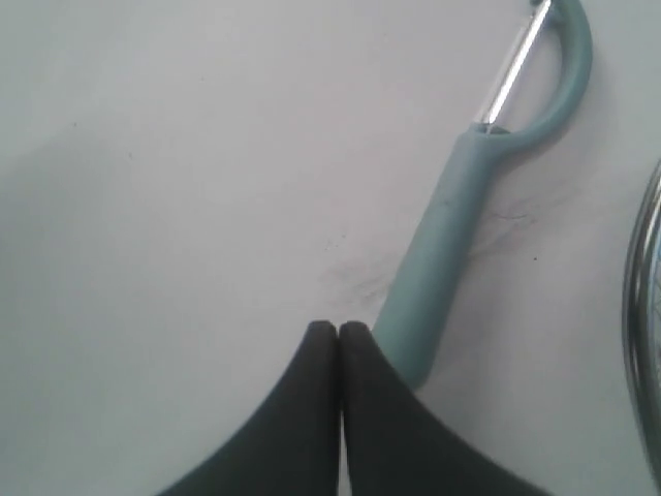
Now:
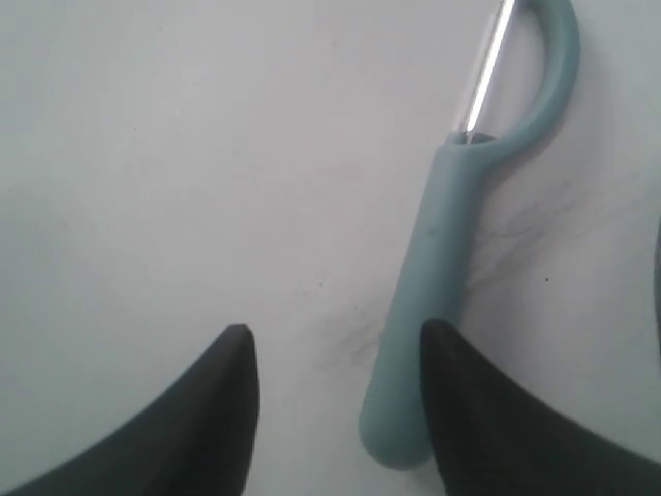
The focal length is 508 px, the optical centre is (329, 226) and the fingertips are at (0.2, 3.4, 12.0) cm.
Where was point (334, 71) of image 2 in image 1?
[379, 56]
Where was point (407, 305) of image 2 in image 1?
[418, 260]
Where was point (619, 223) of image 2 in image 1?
[602, 219]
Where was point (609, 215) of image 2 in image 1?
[596, 211]
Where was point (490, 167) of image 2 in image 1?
[503, 156]
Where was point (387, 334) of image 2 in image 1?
[396, 284]
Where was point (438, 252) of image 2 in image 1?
[450, 220]
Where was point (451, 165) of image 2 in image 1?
[471, 150]
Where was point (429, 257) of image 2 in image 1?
[442, 223]
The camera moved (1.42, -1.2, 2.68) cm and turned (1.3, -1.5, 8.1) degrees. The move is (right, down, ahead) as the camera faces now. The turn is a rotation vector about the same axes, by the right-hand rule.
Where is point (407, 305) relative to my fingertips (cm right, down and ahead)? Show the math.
In image 1: (418, 260)
Lens distortion: small
Without the rotation = (418, 260) rotated by (-1.3, 1.5, -8.1) degrees = (437, 258)
Shift in y = 258 - 305 = -47 px
Pixels from centre = 258 - 226 = 32 px
Depth = (focal length · move down - pixels from centre · move ahead) / shift = (508 · (-1.2) - 32 · 2.68) / (-47) = (-609.6 - 85.76) / (-47) = -695.36 / (-47) = 14.8 cm
Right of the camera = (x - centre x) · depth / focal length = (407 - 329) · 14.8 / 508 = 2.3 cm
Down from the camera = (y - centre y) · depth / focal length = (305 - 226) · 14.8 / 508 = 2.3 cm
From the fingertips = (right, down, depth) - fingertips = (2.3, 2.3, 14.8) - (0.2, 3.4, 12.0) = (2.1, -1.1, 2.8) cm
Between the fingers? no
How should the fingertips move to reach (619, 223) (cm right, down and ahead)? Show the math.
In image 1: (602, 219)
Lens distortion: small
Without the rotation = (602, 219) rotated by (-1.3, 1.5, -8.1) degrees = (616, 191)
Shift in y = 191 - 223 = -32 px
Pixels from centre = 191 - 226 = -35 px
Depth = (focal length · move down - pixels from centre · move ahead) / shift = (508 · (-1.2) - (-35) · 2.68) / (-32) = (-609.6 - (-93.8)) / (-32) = -515.8 / (-32) = 16.1 cm
Right of the camera = (x - centre x) · depth / focal length = (619 - 329) · 16.1 / 508 = 9.2 cm
Down from the camera = (y - centre y) · depth / focal length = (223 - 226) · 16.1 / 508 = -0.1 cm
From the fingertips = (right, down, depth) - fingertips = (9.2, -0.1, 16.1) - (0.2, 3.4, 12.0) = (9.0, -3.5, 4.1) cm
Between the fingers? no
